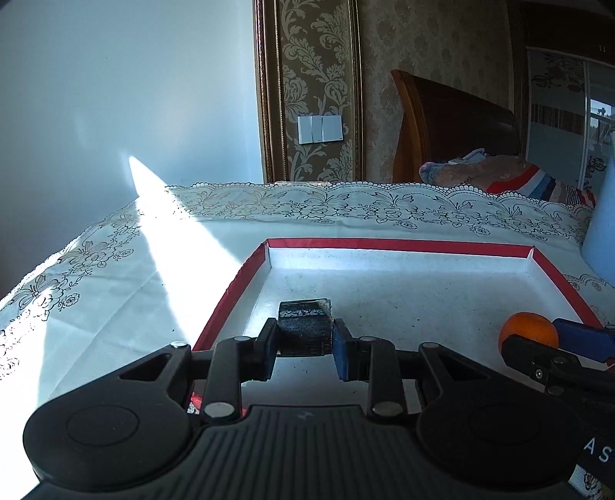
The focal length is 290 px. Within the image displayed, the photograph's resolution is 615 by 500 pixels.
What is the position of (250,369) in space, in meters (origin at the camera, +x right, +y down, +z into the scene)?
(-0.020, 0.043, 0.102)

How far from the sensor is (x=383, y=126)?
3.507ft

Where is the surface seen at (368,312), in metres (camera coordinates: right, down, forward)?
(0.056, 0.048, 0.240)

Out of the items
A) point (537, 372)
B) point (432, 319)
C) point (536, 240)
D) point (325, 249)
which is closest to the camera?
point (537, 372)

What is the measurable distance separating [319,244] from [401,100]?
3.457 feet

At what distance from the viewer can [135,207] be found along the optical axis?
53.8 centimetres

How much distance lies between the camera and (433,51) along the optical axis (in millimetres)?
1072

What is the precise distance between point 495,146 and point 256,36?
1698 mm

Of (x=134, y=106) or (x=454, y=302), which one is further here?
(x=134, y=106)

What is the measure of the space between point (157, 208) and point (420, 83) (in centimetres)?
115.7

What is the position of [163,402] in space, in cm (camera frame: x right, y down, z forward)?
(-3.4, 3.6, 5.8)

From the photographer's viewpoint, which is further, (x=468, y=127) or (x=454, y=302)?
(x=468, y=127)

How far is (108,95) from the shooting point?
1.778ft

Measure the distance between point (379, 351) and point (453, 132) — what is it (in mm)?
1451

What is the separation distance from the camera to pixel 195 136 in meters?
0.72

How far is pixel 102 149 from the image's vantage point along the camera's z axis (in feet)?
1.95

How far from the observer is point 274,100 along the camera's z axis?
73.3 centimetres

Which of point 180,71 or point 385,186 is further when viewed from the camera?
point 180,71

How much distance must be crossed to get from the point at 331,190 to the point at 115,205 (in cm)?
59.9

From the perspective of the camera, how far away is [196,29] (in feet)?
1.88

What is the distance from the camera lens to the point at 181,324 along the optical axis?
0.758 ft

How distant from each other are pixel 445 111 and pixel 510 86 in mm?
1519

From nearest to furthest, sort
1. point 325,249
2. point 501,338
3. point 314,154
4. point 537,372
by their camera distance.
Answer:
point 537,372, point 501,338, point 325,249, point 314,154
